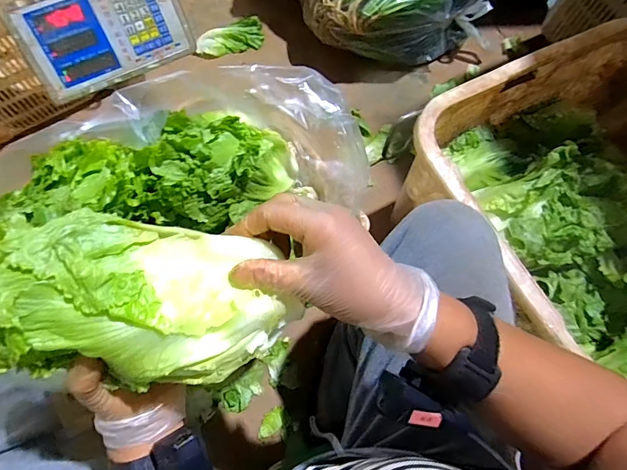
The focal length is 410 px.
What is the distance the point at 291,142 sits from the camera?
61.8cm

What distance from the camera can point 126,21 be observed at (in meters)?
0.585

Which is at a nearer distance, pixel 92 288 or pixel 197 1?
pixel 92 288

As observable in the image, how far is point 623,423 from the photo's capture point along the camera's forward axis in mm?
312

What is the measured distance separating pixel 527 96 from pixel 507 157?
12.7cm

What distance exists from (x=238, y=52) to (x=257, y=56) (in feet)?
0.161

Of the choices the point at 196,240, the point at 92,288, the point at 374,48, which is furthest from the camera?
the point at 374,48

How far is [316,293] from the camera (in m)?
0.283

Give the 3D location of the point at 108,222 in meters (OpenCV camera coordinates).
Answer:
(-0.135, -0.009, 0.263)

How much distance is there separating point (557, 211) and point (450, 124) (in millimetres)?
197

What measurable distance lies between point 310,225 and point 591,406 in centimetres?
23.9

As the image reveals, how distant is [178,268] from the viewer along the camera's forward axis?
26.6 cm

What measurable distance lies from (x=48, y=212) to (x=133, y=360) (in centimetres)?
29.9

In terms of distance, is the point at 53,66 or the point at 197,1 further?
the point at 197,1

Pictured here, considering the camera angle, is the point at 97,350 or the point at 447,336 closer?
the point at 97,350

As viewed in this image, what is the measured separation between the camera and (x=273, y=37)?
1.007 m

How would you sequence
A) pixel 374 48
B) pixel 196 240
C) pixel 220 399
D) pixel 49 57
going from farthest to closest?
1. pixel 374 48
2. pixel 220 399
3. pixel 49 57
4. pixel 196 240

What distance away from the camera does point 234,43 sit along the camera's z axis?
38.94 inches

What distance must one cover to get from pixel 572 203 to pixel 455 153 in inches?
7.07

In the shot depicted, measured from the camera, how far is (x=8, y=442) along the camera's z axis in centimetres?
43.8

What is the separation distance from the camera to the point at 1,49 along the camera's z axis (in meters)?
0.688

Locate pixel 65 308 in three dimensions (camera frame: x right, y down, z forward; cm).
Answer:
(-14.8, 4.2, 24.2)

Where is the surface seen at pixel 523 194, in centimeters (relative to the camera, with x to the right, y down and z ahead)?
(30.1, -6.1, 60.7)
